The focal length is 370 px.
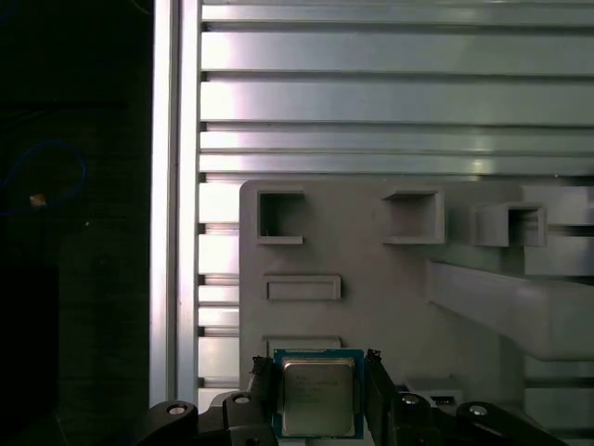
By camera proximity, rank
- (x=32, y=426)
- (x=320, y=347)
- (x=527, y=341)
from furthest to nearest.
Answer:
(x=32, y=426)
(x=320, y=347)
(x=527, y=341)

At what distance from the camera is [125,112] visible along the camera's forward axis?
115.1cm

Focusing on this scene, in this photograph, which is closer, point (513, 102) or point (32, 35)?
point (513, 102)

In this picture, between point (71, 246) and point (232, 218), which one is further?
point (71, 246)

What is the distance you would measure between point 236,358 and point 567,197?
29.0 cm

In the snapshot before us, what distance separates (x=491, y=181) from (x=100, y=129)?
1193mm

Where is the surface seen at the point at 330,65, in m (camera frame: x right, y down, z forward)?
(0.027, -0.128, 0.288)

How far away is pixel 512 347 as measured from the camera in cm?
28.0

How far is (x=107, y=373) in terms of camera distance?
1129 mm

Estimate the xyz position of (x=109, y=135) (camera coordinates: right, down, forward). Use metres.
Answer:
(-0.591, -0.291, 1.150)

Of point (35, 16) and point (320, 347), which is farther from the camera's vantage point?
point (35, 16)

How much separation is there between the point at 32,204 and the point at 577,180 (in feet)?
4.462

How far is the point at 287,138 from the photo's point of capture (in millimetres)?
288

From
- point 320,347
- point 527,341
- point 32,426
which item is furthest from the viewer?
point 32,426

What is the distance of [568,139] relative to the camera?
0.289m

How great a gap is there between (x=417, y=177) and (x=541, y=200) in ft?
0.330

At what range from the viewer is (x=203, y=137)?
0.944ft

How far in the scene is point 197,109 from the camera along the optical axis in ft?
0.939

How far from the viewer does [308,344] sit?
27.1 cm

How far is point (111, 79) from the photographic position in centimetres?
115.3

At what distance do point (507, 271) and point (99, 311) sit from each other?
117.7 cm

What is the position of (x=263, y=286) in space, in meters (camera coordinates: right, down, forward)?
(-0.025, 0.043, 0.270)

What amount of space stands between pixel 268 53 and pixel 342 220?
5.66 inches
